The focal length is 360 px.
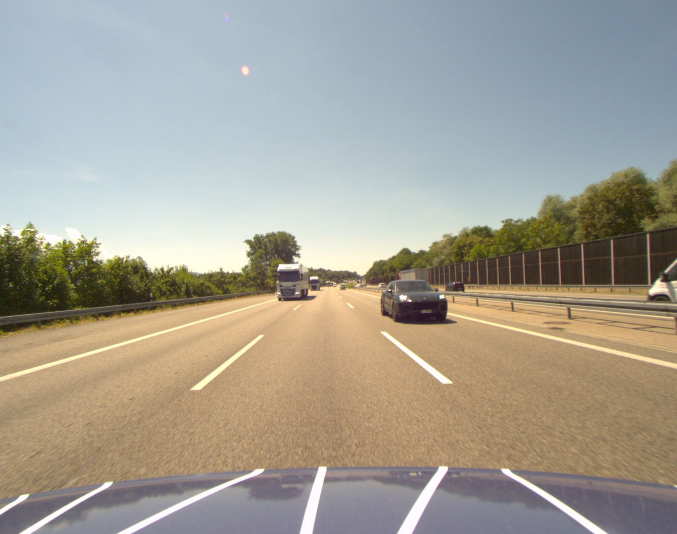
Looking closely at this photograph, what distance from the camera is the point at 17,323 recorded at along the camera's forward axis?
13543 millimetres

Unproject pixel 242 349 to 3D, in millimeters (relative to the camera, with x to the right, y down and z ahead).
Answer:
(-2531, 2192, 9126)

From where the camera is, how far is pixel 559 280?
1777 inches

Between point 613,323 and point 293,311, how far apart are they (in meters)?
15.3

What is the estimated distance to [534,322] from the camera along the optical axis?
13427 mm

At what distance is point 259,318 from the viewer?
1813 cm

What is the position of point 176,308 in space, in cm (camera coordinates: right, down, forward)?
(-1321, 345, 2834)

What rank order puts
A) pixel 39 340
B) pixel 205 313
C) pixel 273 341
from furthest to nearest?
pixel 205 313
pixel 39 340
pixel 273 341

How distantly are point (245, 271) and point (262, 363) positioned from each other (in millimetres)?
68361

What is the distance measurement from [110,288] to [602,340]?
30610 millimetres

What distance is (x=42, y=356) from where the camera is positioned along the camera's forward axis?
29.4 ft

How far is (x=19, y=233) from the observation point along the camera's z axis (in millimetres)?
19420

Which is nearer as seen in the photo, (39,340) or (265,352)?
(265,352)

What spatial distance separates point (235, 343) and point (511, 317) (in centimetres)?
1164

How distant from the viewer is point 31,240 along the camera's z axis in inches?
780

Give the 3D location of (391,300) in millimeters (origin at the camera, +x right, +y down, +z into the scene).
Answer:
(2420, 1638, 16817)

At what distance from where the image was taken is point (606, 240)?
124 ft

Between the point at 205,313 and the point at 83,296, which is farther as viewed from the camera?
the point at 83,296

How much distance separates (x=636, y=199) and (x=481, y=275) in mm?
30640

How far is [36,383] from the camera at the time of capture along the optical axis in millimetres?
6163

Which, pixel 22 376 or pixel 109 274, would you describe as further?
pixel 109 274

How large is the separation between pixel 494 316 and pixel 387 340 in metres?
7.89

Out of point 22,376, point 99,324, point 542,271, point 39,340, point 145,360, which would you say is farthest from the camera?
point 542,271
